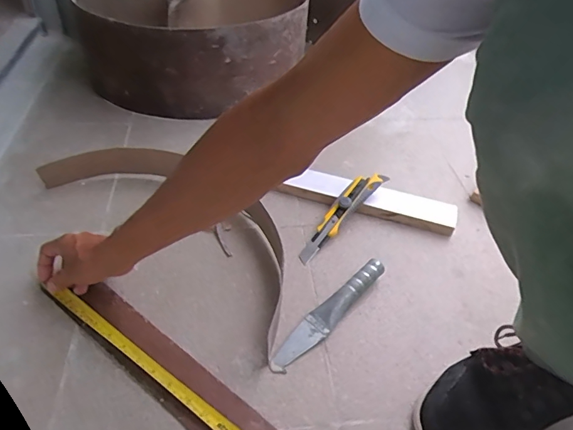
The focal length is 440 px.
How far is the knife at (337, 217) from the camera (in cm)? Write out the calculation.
Edges: (379, 174), (298, 257)
True size across the view ≈ 17.9 cm
Size in the image = √((379 - 298)² + (257 - 174)²) = 116 px
Depth = focal length · true size / size in the image = 440 · 17.9 / 116 = 67.9 cm
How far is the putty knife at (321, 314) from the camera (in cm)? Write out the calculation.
Edges: (380, 261), (275, 366)
True size across the view ≈ 19.0 cm
Size in the image = √((380 - 275)² + (366 - 261)²) = 148 px
Depth = focal length · true size / size in the image = 440 · 19.0 / 148 = 56.5 cm
